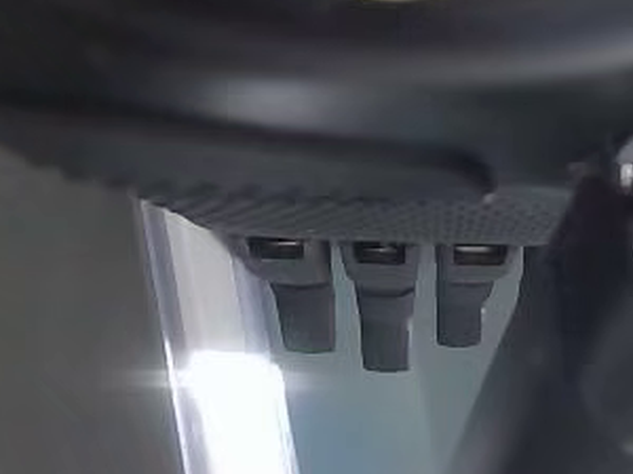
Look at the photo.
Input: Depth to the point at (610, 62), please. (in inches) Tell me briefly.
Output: The point at (610, 62) sits about 1.8 inches away.
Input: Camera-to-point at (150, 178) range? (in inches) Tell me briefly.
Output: Estimated at 2.8 inches.
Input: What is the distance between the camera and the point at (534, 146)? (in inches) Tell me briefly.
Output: Roughly 2.2 inches from the viewpoint.
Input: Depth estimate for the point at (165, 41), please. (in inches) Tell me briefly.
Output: Maybe 2.1 inches.
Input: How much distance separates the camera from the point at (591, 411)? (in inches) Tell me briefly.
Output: It's about 1.9 inches away.
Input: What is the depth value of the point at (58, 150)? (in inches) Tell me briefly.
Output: Somewhere near 2.6 inches.
